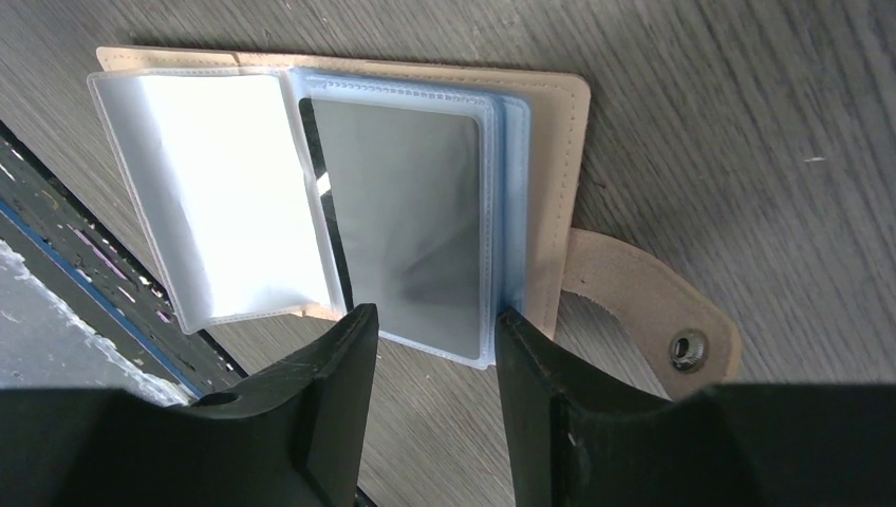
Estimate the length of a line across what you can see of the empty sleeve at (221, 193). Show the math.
Physical span ≈ 9.0 cm
Endpoints: (186, 70), (257, 317)
Span in the image = sqrt((257 - 186)^2 + (317 - 70)^2) = 257 px
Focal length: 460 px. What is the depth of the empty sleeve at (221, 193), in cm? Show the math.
Depth = focal length * physical span / span in the image = 460 * 9.0 / 257 = 16.1 cm
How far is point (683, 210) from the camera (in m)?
0.112
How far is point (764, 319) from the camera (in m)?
0.120
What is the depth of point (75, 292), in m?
0.285
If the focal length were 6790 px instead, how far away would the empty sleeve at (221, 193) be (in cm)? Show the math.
Depth = focal length * physical span / span in the image = 6790 * 9.0 / 257 = 237.8 cm
